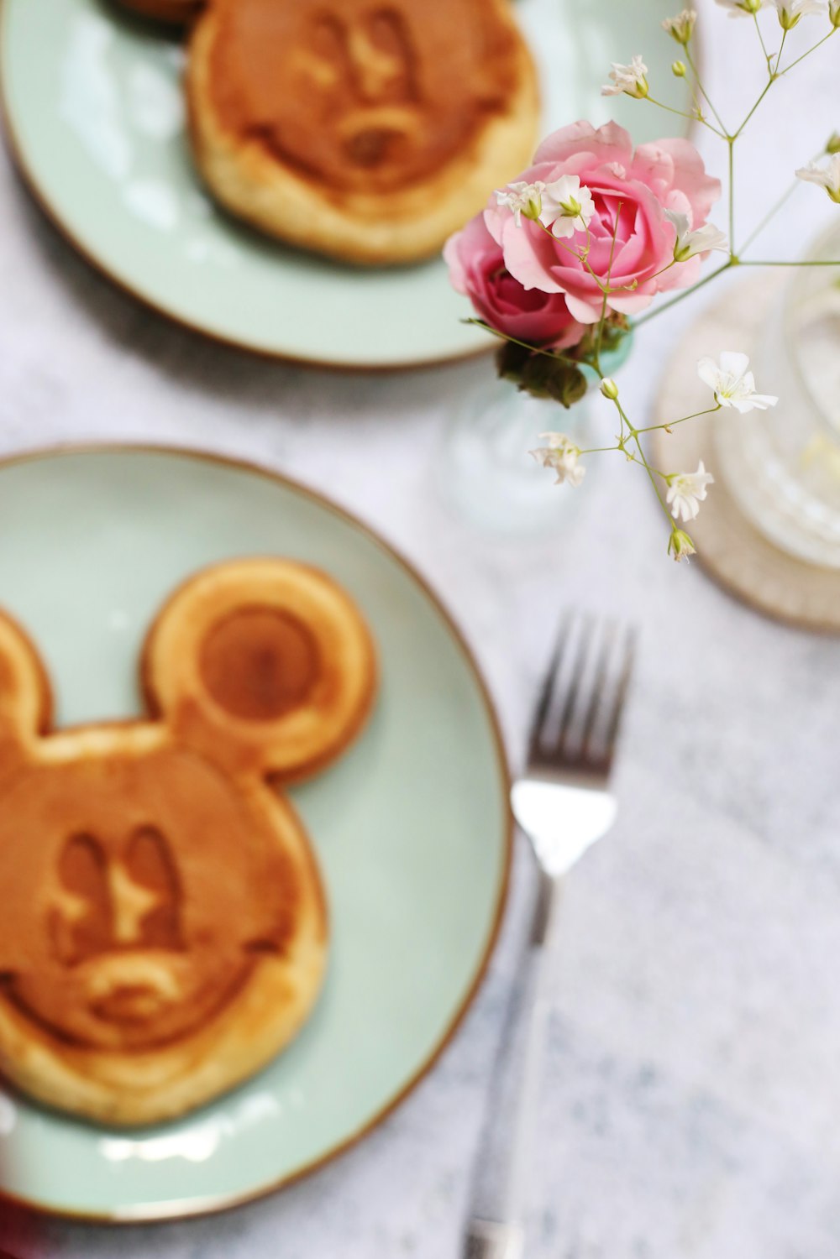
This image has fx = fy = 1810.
From the camera's viewpoint, the farther of the pink rose near (636,218) and the waffle eye near (82,901) is the waffle eye.
In camera coordinates, the fork tine near (548,689) has a depth of 507 mm.
In the real scene, the pink rose near (636,218) and the waffle eye near (82,901) are separated by 233 mm, point to point.
